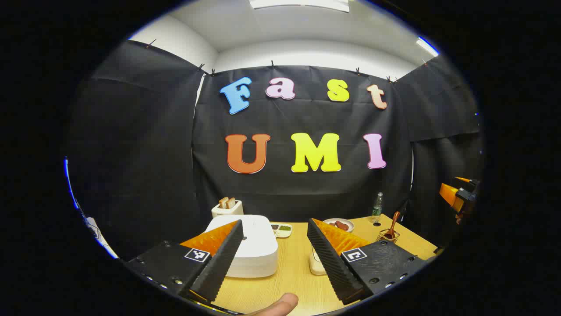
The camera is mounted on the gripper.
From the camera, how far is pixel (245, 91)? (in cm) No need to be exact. 89
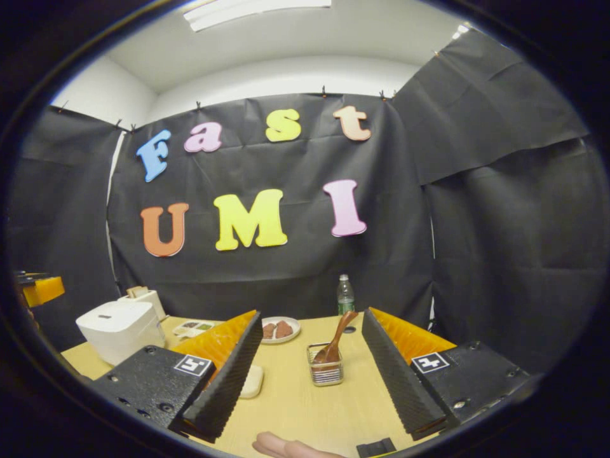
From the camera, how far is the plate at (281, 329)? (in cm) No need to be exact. 67
